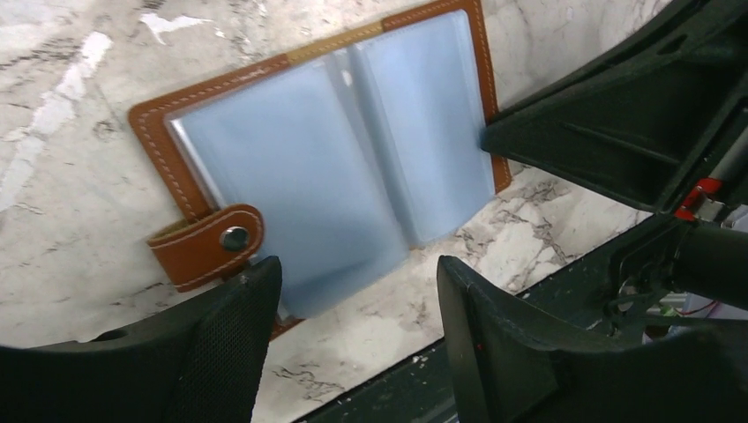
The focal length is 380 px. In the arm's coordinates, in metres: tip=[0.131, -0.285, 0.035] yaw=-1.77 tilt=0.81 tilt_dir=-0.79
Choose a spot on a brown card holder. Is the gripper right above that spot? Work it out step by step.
Brown card holder: pixel (198, 260)
Where the gripper would land: (338, 250)
Error right in the picture: about -0.056 m
Error up in the picture: about 0.007 m (as if seen from straight overhead; perspective puts the point's pixel below the landing spot)
Picture right, in the arm's axes = (cos(yaw), sin(yaw)) = (cos(-1.77), sin(-1.77)) = (-0.198, -0.980)
Picture up, in the arm's axes = (-sin(yaw), cos(yaw)) = (0.980, -0.198)
Move = error right * picture right + error up * picture up = -0.056 * (-0.198, -0.980) + 0.007 * (0.980, -0.198) = (0.018, 0.053) m
New position = tip + move = (0.131, -0.285) + (0.018, 0.053) = (0.149, -0.232) m
Length of the move = sqrt(0.018^2 + 0.053^2) = 0.056 m
Lined up (within 0.02 m)? 0.056 >= 0.02, so no
